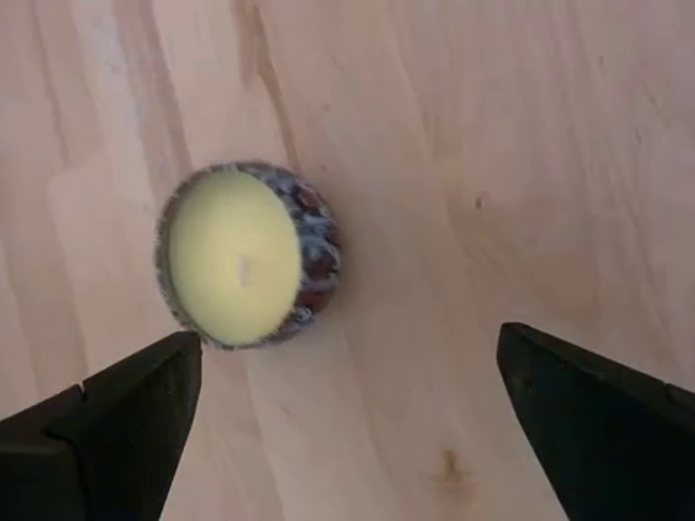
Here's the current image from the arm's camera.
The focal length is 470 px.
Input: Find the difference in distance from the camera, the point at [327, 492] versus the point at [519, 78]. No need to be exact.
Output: 0.03 m
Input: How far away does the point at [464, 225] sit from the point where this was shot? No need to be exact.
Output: 0.15 m
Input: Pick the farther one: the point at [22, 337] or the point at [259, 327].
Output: the point at [22, 337]
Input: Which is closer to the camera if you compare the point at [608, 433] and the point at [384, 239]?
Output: the point at [608, 433]
